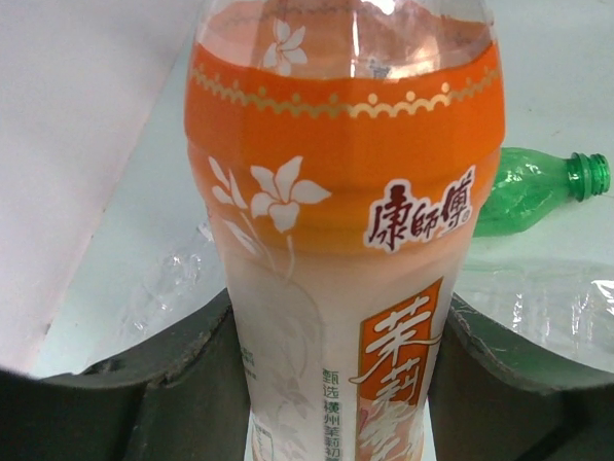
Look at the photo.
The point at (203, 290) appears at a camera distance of 44 cm.
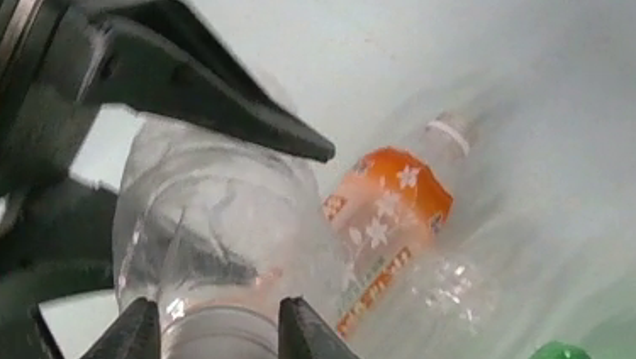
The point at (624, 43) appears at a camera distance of 51 cm.
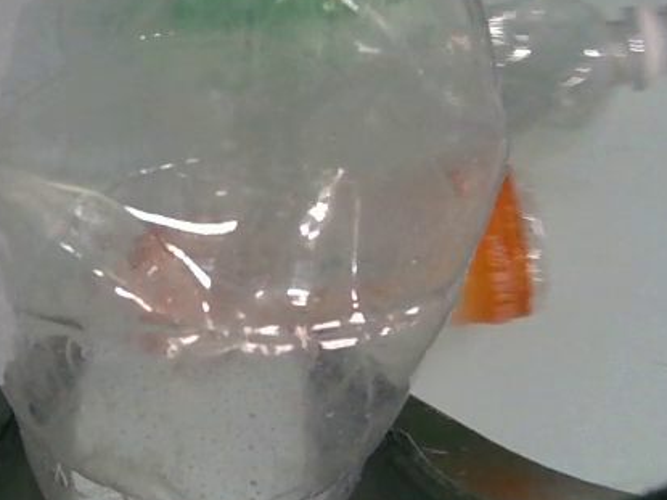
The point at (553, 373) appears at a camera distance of 33 cm.
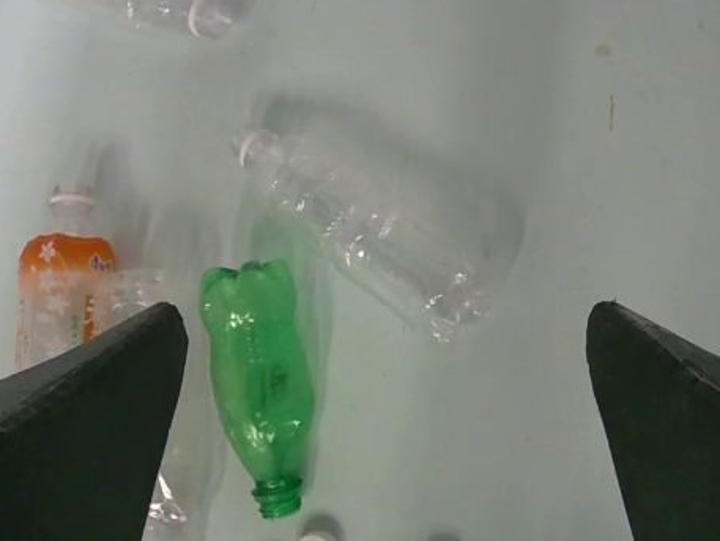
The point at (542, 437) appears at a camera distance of 41 cm.
